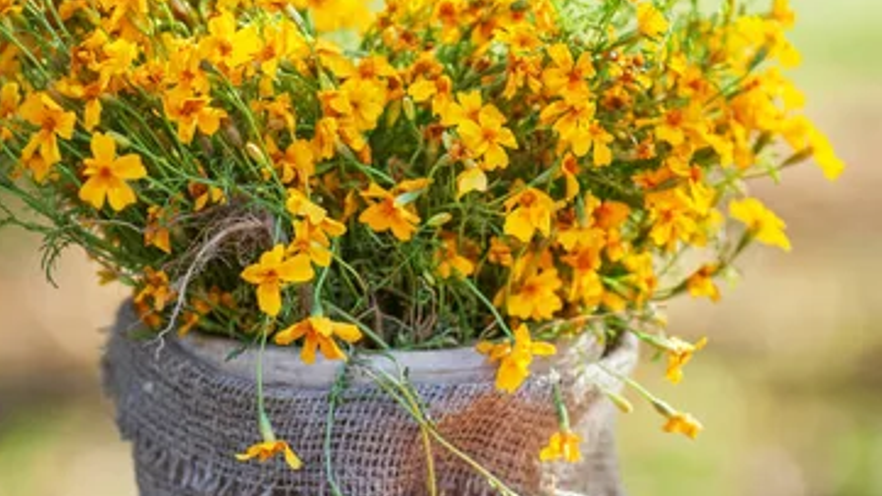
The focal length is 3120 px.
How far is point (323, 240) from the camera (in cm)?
146.4
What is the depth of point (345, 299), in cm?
156.8
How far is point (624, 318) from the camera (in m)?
1.61
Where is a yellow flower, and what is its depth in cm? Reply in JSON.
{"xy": [318, 338], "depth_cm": 146.3}
